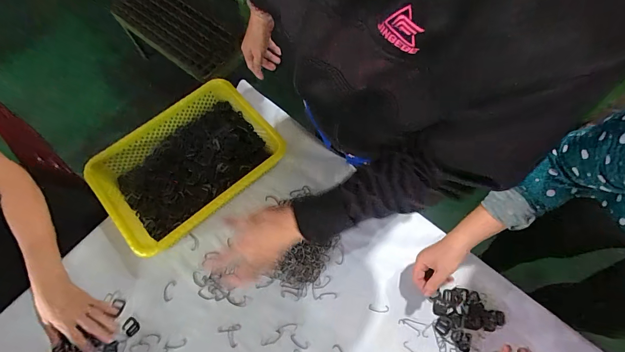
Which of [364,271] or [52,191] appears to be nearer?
[364,271]

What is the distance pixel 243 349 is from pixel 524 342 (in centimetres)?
53.4

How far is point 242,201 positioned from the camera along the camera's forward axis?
737 mm

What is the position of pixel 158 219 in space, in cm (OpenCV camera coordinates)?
(-33.0, 9.3, 71.6)

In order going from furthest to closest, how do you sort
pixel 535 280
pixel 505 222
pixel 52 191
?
pixel 535 280
pixel 52 191
pixel 505 222

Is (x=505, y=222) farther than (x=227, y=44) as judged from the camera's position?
No

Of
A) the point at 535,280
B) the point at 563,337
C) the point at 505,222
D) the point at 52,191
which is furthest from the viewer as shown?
the point at 535,280

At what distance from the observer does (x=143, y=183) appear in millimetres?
748

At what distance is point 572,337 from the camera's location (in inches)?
25.69

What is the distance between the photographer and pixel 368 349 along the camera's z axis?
62.8 centimetres

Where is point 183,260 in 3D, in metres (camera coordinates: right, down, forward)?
(-0.272, 0.179, 0.705)

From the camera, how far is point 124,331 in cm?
64.3

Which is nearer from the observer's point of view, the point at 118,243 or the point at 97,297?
the point at 97,297

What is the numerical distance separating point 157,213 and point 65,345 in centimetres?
29.1

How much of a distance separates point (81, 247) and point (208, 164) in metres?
0.314

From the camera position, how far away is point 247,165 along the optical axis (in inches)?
29.30

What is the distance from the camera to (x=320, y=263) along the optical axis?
2.259 ft

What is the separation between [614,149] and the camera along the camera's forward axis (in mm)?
417

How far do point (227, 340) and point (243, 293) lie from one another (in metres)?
0.089

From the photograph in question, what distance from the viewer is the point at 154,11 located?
1.631 metres

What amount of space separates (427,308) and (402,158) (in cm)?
40.5

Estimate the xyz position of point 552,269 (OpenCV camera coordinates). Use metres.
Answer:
(1.009, 0.392, 1.406)

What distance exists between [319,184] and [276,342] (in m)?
0.334
